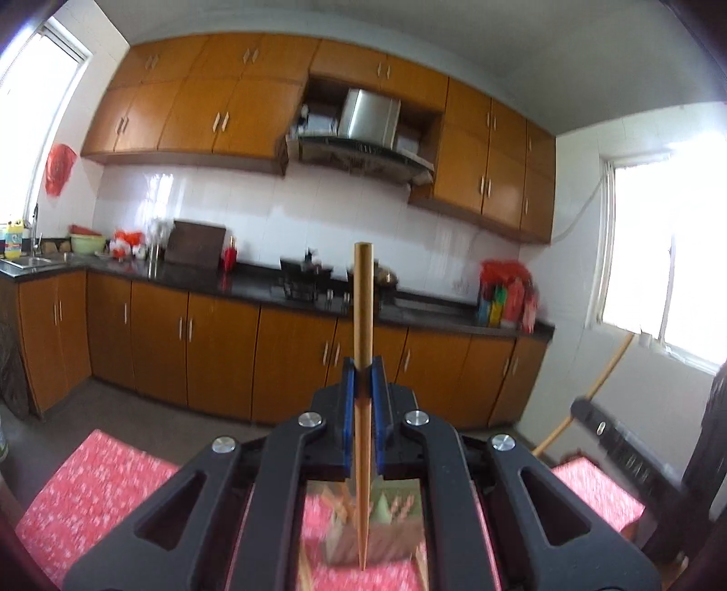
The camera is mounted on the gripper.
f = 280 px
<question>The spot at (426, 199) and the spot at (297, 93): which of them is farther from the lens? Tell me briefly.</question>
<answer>Farther: the spot at (426, 199)</answer>
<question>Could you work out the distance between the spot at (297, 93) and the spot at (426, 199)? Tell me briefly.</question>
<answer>Close to 3.4 feet.</answer>
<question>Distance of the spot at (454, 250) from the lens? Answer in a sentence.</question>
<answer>It's roughly 6.7 feet from the lens.</answer>
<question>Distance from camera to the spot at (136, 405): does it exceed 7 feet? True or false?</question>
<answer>false</answer>
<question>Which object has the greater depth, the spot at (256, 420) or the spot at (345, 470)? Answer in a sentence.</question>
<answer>The spot at (256, 420) is further.</answer>
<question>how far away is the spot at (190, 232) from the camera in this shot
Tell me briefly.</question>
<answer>5.2 feet from the camera.</answer>
